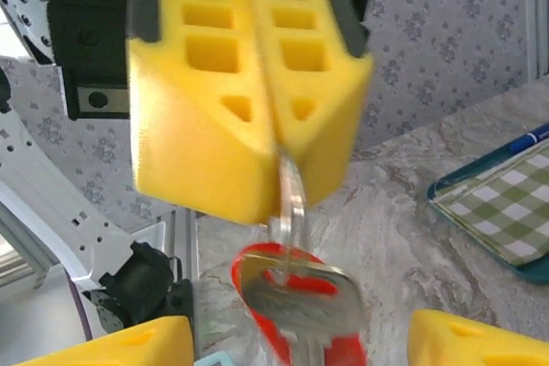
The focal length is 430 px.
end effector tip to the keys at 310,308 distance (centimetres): 1.5
